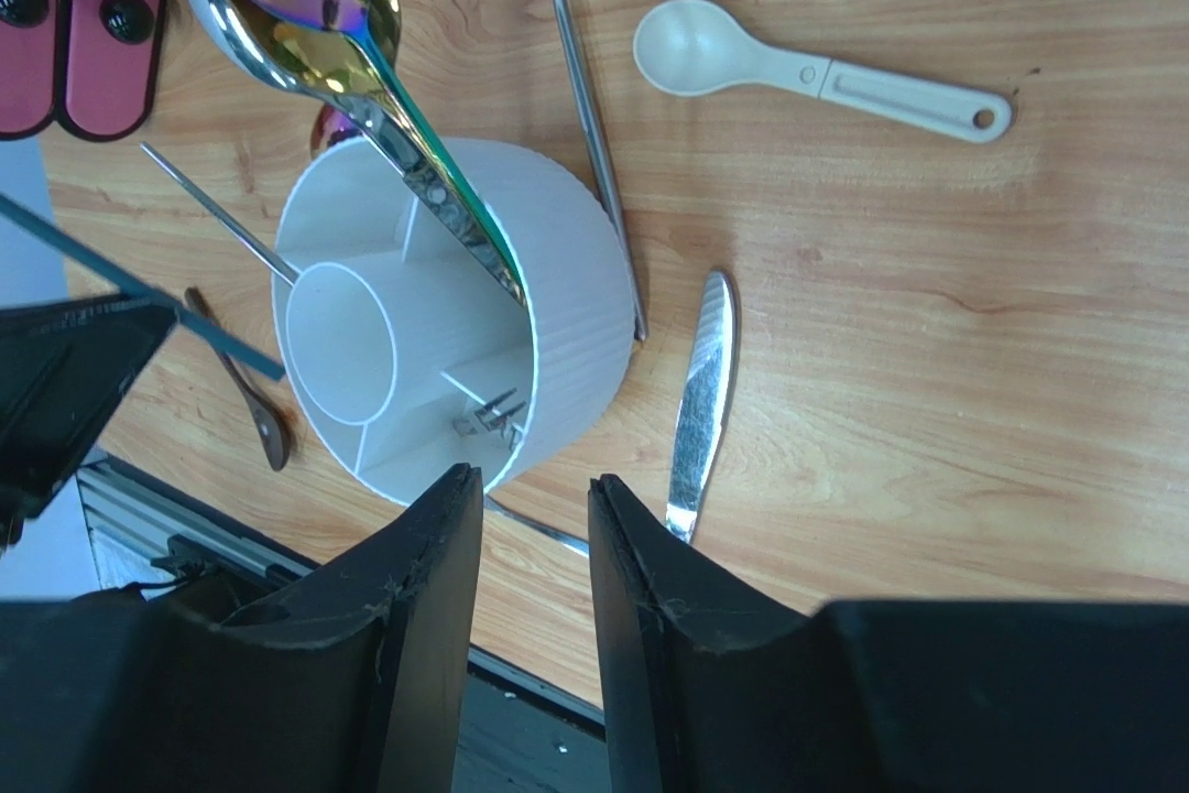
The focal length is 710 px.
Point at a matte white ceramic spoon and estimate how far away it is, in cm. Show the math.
Position in the image: (699, 56)
Edges: (634, 38), (1002, 97)
Size in the image = sqrt((1002 - 634)^2 + (97 - 38)^2) = 373 px
True size: about 13.0 cm
Depth = focal length * true size / size in the image = 710 * 13.0 / 373 = 24.7 cm
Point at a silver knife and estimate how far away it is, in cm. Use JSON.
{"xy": [704, 411], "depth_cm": 31.2}
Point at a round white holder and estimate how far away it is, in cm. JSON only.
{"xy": [420, 356], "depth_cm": 25.7}
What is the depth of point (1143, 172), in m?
0.210
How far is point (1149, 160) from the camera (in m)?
0.208
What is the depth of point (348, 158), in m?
0.282
